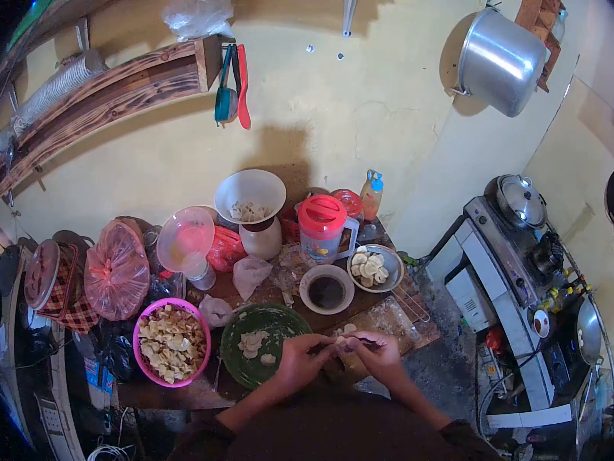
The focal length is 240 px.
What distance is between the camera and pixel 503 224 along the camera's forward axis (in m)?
0.993

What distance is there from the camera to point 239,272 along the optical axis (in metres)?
0.684

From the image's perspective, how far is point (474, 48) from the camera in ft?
1.102

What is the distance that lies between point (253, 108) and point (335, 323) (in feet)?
2.150

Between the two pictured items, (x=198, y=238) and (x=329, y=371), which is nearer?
(x=329, y=371)

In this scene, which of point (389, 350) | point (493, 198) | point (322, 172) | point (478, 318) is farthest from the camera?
point (478, 318)

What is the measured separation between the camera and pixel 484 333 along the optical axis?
1.214m

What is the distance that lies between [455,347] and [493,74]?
1.707 meters

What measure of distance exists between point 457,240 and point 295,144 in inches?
48.63

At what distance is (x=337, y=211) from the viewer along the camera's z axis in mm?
615

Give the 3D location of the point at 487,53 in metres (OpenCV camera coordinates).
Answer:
(0.427, -0.428, 0.318)

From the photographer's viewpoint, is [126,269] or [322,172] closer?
[126,269]

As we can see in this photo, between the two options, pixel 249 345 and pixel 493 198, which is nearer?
pixel 249 345

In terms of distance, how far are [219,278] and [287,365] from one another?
49.9 cm

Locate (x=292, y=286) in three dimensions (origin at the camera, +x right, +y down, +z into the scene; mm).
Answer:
(-45, 171, 715)

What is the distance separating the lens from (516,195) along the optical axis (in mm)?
936

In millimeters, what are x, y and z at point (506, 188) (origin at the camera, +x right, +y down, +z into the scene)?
(1116, -234, 964)

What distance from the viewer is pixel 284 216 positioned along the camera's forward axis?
2.796 ft

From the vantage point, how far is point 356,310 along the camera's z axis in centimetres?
67.5

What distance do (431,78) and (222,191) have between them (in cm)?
69.8

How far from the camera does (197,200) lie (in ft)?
2.267

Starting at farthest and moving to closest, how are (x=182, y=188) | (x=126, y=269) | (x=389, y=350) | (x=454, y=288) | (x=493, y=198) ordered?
1. (x=454, y=288)
2. (x=493, y=198)
3. (x=182, y=188)
4. (x=126, y=269)
5. (x=389, y=350)

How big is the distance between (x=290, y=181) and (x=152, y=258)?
53.3 centimetres
